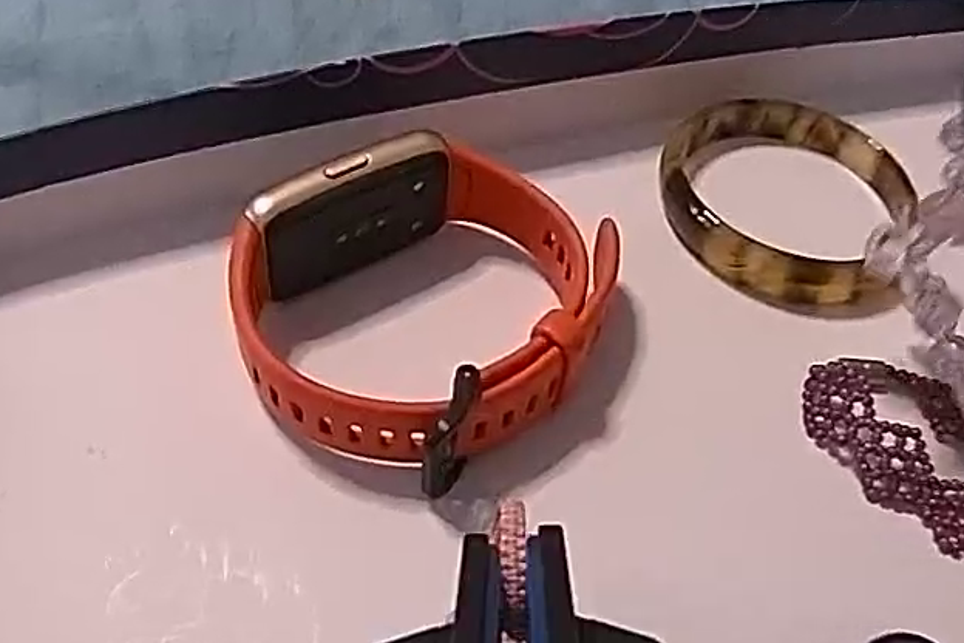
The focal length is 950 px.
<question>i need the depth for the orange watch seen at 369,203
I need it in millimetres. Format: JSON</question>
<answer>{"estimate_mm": 180}</answer>
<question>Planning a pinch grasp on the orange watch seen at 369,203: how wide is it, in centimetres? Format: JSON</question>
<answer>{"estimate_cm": 6.6}</answer>
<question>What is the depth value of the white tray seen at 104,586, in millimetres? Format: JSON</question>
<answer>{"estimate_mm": 143}</answer>
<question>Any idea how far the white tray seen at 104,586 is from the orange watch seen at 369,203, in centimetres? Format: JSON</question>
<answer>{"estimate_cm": 8.6}</answer>
